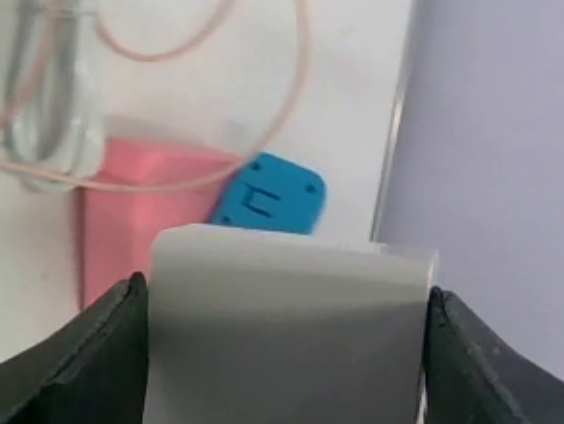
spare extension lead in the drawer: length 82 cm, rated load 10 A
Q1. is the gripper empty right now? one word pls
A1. No

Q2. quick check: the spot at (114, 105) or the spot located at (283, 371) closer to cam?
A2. the spot located at (283, 371)

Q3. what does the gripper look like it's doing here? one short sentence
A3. It's holding a white boxy object above a light surface with other items on it.

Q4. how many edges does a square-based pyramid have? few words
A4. eight edges

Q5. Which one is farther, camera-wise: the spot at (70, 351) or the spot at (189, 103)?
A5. the spot at (189, 103)

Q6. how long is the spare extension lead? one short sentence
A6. The spare extension lead is 82 cm long.

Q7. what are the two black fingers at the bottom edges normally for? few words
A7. gripping and holding objects

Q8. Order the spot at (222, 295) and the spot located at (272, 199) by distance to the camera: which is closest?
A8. the spot at (222, 295)

